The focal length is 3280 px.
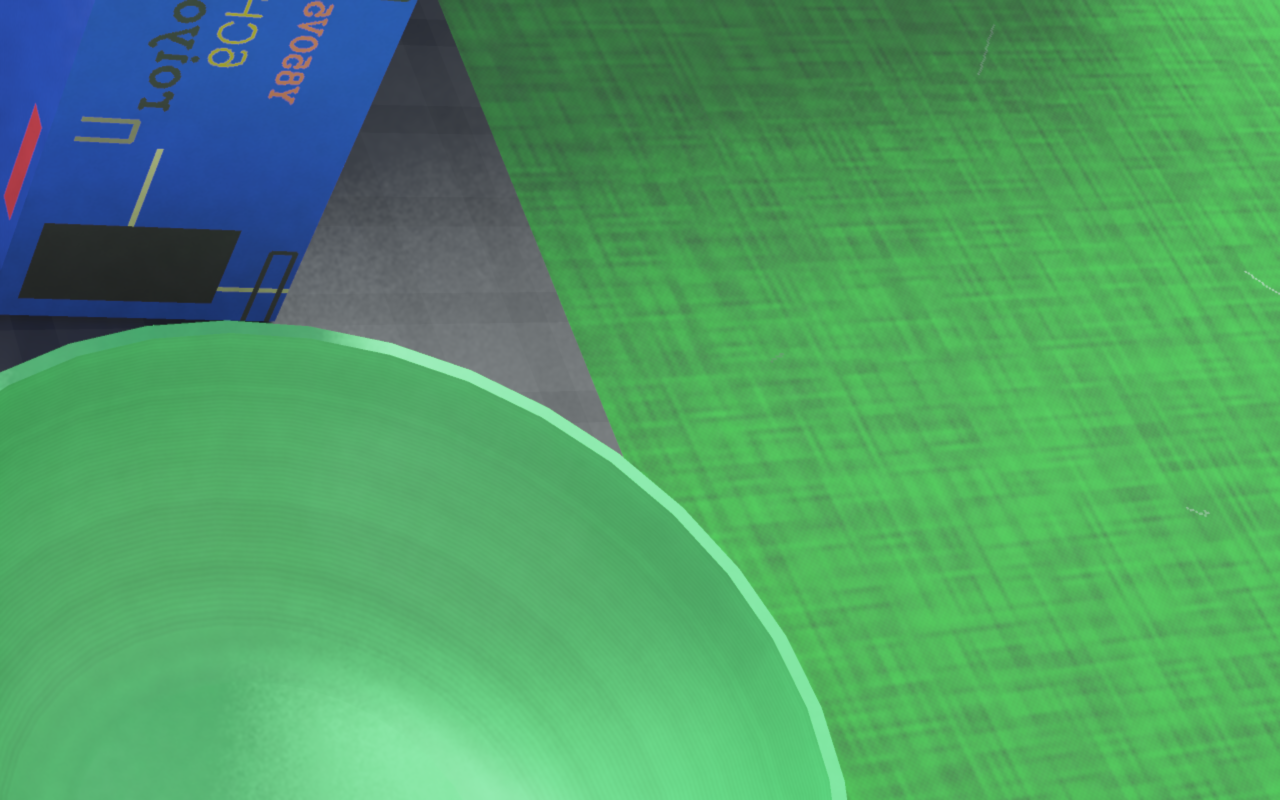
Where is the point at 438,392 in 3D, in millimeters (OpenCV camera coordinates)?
(-38, -1, 616)

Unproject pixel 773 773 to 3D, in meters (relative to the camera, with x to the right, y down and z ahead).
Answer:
(0.024, 0.068, 0.595)

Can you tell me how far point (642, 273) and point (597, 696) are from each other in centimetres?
13.6

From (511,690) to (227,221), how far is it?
10.8cm

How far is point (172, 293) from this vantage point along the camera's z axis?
2.138ft

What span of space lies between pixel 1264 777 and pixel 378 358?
0.709 feet

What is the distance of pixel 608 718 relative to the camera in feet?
2.009

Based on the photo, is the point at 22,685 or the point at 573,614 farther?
the point at 573,614

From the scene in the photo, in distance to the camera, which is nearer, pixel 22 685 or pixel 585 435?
pixel 22 685

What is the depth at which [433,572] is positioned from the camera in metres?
0.620

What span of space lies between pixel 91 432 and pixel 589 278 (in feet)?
0.506

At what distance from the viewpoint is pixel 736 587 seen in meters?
0.608

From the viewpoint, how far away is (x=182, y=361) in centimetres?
59.9

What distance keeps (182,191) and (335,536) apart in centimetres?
7.3

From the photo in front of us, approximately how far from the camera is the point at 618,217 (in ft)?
2.396

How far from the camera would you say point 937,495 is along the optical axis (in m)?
0.711

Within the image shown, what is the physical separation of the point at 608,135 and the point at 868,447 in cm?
9.7

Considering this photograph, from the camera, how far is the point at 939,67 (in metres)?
0.810

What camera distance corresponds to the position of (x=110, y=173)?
61.9cm

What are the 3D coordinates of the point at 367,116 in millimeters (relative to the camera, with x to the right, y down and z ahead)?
(-60, -62, 719)
